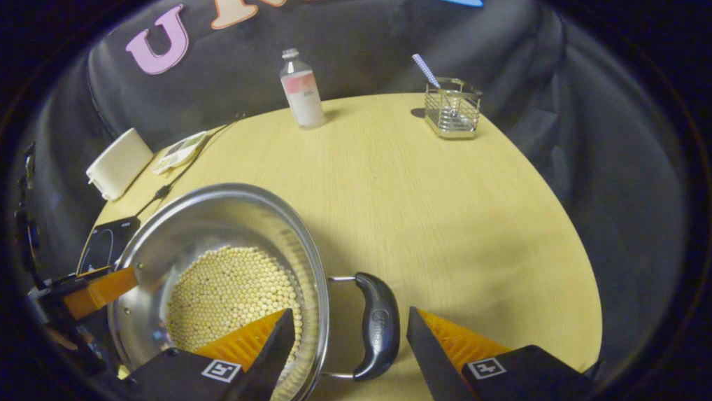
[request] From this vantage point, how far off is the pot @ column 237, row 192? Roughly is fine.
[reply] ~203 mm
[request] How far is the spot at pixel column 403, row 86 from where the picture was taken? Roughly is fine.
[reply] ~526 mm
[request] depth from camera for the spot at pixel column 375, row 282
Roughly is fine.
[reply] ~137 mm
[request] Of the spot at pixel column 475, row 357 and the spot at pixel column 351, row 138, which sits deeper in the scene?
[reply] The spot at pixel column 351, row 138
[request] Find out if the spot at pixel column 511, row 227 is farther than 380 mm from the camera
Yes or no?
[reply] No
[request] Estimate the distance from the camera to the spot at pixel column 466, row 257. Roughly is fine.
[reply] ~205 mm
